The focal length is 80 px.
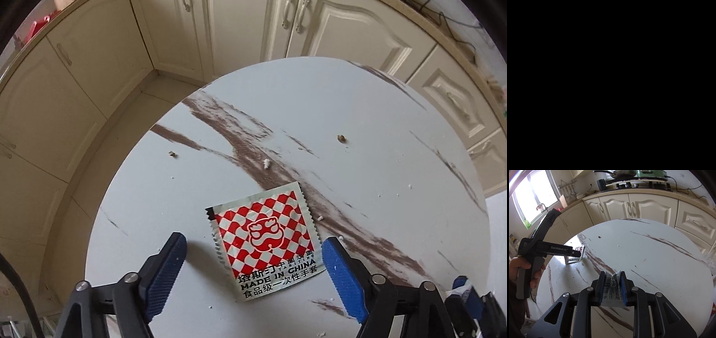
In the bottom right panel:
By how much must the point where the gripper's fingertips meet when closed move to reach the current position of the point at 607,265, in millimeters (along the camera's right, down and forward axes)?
(-9, -8, 56)

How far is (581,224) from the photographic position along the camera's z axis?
1.18m

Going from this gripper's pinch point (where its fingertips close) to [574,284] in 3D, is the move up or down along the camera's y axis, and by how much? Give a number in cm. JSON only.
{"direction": "down", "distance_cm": 3.9}

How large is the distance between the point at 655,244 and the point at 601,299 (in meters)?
0.18

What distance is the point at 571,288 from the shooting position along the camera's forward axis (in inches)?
6.55

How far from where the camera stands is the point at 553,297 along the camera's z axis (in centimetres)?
15.6

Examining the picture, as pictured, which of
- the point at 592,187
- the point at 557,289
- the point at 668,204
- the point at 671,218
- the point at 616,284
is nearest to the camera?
the point at 616,284

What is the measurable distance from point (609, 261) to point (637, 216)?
2.069ft

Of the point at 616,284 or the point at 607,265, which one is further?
the point at 607,265

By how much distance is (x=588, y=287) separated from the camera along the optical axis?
0.252 ft

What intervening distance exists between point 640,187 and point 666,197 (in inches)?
9.70

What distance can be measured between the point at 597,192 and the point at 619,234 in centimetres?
164.1

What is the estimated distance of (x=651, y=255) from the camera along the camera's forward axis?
169mm

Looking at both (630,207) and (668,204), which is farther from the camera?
(630,207)

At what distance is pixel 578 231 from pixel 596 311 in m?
1.27

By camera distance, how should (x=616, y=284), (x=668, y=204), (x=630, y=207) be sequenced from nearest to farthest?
(x=616, y=284)
(x=668, y=204)
(x=630, y=207)

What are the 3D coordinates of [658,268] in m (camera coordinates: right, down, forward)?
(0.100, 0.031, 0.144)

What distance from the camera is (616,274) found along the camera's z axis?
124 millimetres

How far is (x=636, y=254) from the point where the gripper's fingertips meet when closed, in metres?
0.09

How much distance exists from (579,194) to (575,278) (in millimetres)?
1706

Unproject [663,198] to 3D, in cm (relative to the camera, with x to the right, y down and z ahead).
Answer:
(35.7, -37.3, 36.0)

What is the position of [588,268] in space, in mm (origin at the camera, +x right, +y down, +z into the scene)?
(-56, 38, 194)

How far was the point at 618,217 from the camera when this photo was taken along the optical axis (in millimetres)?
835

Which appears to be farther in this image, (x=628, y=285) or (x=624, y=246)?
(x=624, y=246)

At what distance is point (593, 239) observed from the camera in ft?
0.88

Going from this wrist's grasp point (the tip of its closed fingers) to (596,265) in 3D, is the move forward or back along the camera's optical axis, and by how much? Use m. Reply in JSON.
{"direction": "forward", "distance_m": 0.063}

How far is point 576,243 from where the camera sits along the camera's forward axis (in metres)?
0.28
